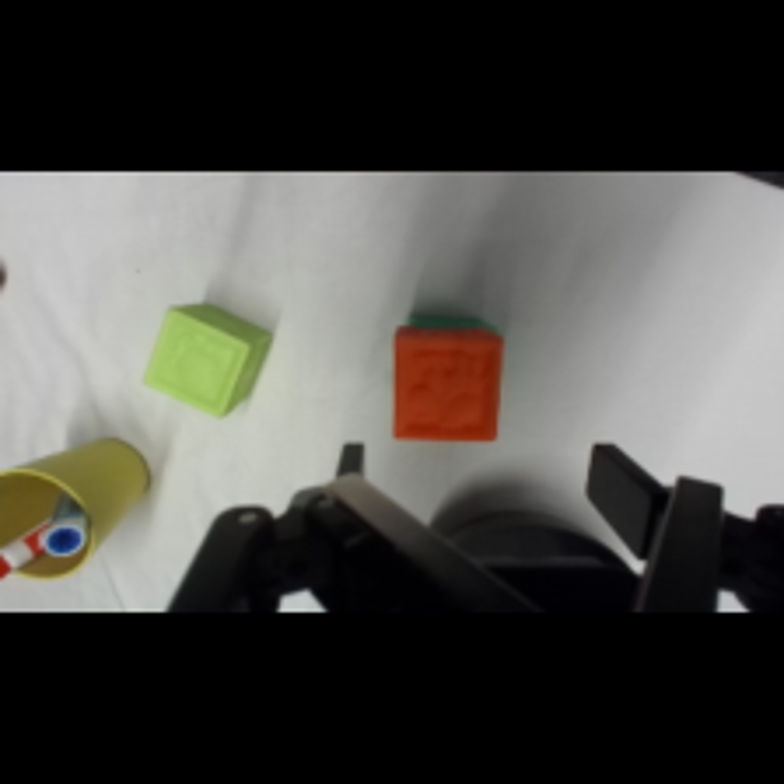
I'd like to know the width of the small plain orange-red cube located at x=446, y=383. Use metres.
~0.05 metres
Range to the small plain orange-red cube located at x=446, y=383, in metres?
~0.22 metres
